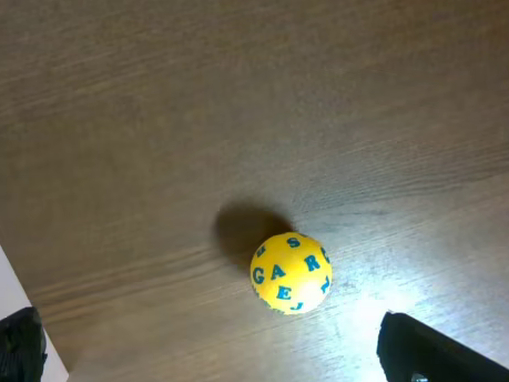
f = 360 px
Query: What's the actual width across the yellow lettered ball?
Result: 6.1 centimeters
